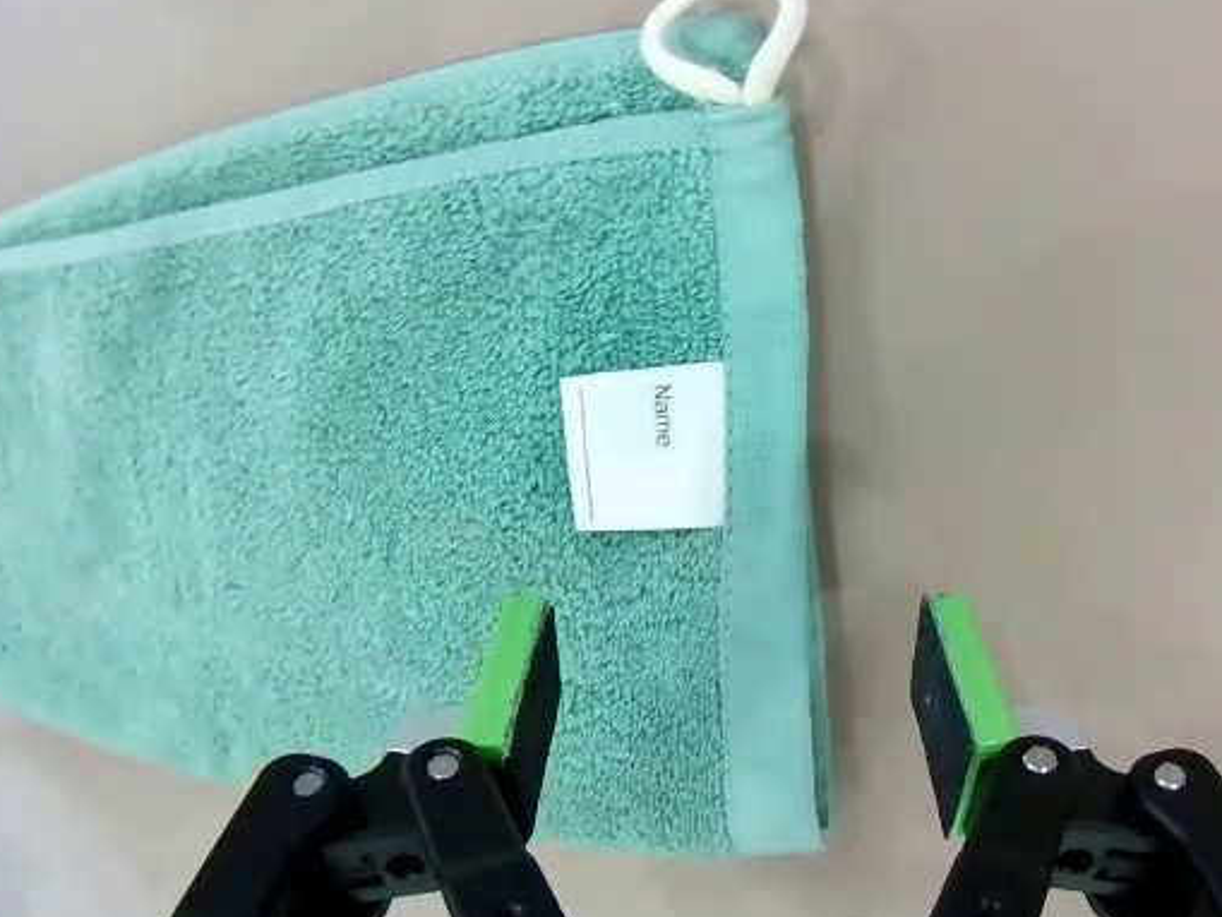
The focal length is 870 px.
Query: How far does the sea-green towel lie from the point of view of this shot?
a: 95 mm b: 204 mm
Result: b
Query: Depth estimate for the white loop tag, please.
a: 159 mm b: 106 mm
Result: a
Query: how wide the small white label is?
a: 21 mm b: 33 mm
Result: b
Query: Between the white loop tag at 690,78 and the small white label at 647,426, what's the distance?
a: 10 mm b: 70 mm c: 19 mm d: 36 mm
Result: b
